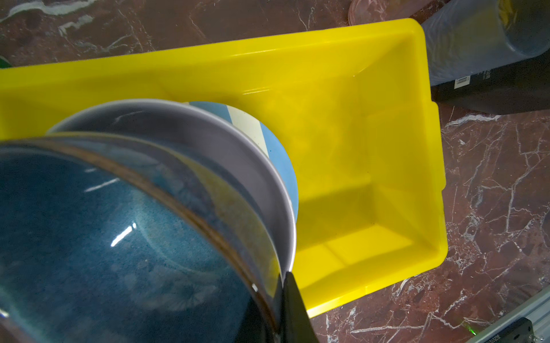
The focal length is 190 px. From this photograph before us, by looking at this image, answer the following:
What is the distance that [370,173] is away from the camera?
29.4 centimetres

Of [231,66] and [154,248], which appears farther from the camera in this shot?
[231,66]

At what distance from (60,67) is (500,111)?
54.9 centimetres

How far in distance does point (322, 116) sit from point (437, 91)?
205 mm

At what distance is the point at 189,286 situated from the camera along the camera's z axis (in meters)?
0.143

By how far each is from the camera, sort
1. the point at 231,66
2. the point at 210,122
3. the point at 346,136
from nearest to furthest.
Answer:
the point at 210,122, the point at 231,66, the point at 346,136

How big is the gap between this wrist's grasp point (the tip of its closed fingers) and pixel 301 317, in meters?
0.030

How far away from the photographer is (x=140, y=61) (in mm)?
144

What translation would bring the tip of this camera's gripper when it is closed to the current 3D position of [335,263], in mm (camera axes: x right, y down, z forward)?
(74, 55, 142)

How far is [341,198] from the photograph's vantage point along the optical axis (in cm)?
28.8

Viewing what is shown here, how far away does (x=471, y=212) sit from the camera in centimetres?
34.5

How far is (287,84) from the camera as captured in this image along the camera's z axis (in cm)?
25.6

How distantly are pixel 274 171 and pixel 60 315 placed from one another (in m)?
0.139

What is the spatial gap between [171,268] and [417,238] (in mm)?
270

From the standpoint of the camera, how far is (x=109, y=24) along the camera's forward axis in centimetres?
22.1

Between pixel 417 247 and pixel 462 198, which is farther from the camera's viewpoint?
pixel 462 198

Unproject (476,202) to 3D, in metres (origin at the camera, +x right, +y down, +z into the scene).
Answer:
(0.363, 0.053, 0.346)

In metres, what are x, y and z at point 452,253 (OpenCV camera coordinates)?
(0.317, 0.138, 0.343)

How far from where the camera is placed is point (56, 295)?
0.105 m

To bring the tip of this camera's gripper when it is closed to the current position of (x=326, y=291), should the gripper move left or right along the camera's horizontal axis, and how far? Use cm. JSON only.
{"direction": "right", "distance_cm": 5.4}

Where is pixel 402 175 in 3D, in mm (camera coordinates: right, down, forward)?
(158, 5, 239)

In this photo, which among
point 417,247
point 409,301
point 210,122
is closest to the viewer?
point 210,122

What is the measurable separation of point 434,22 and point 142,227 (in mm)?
334

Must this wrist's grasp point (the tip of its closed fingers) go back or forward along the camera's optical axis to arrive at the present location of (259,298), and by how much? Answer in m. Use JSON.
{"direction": "back", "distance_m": 0.031}

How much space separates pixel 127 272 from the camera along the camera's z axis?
0.134 meters

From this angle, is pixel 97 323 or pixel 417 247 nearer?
pixel 97 323

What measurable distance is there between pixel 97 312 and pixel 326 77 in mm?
309
